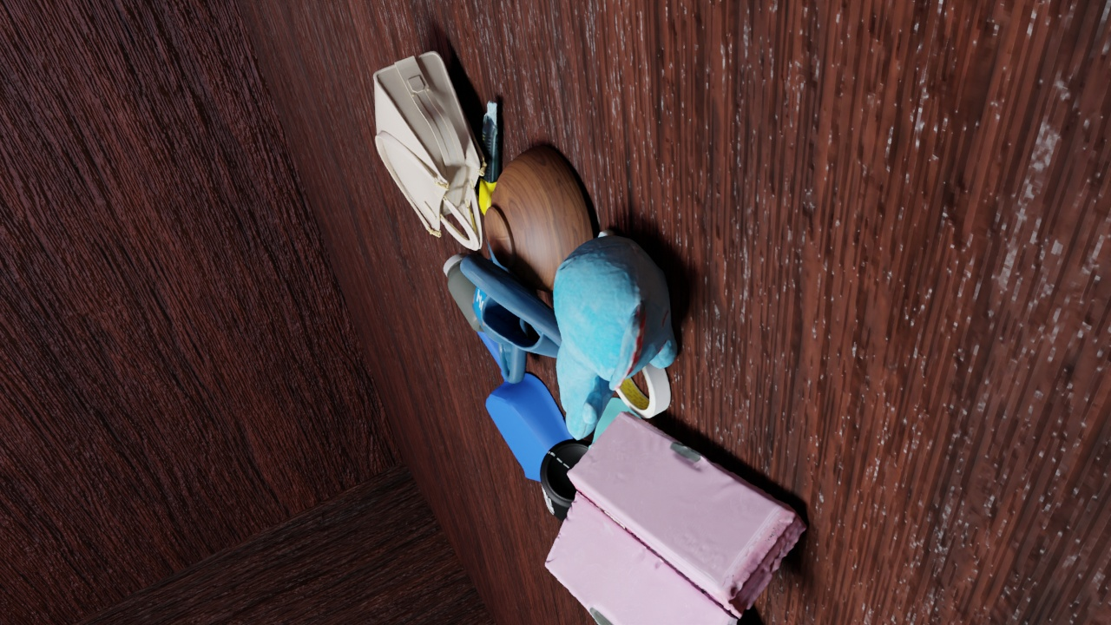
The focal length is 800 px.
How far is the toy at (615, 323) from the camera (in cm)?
66.5
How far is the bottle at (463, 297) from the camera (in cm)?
108.7
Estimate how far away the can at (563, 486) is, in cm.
95.8
